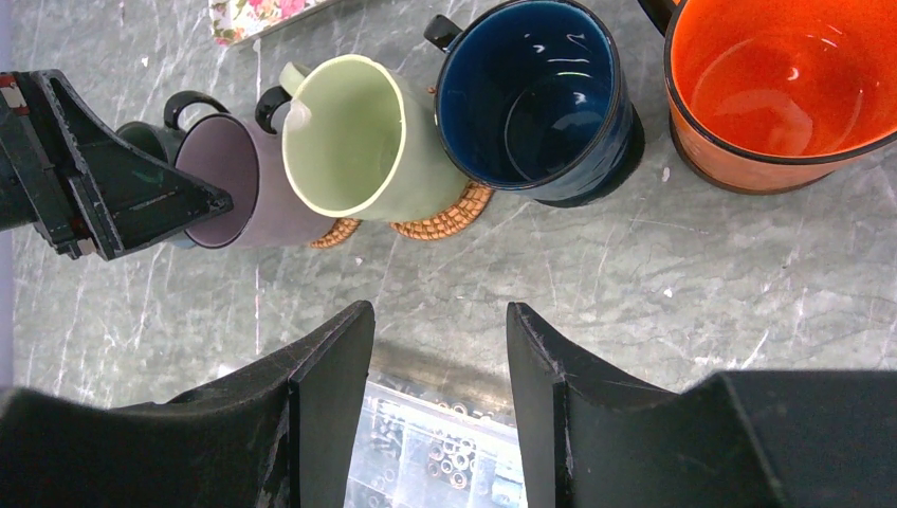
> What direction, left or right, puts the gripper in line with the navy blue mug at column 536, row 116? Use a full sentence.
The side of the gripper that the navy blue mug at column 536, row 116 is on is the right.
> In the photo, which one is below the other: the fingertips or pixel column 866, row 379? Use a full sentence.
In the photo, pixel column 866, row 379 is below the fingertips.
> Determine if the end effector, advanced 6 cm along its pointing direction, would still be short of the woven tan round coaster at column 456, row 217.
yes
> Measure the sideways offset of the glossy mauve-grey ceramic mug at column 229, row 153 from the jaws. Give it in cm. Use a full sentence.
The sideways correction needed to align the end effector with the glossy mauve-grey ceramic mug at column 229, row 153 is 15.8 cm to the left.
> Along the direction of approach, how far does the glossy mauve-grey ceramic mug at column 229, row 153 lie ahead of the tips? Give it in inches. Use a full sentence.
In the pointing direction, the distance still to close between the jaws and the glossy mauve-grey ceramic mug at column 229, row 153 is 7.1 in.
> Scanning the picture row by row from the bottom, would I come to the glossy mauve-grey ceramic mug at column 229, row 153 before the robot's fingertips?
No.
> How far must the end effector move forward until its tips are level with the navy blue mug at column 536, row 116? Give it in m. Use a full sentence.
In the gripper's forward direction, the gap from the tips to the navy blue mug at column 536, row 116 measures 0.168 m.
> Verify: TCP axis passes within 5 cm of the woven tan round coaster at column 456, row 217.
no
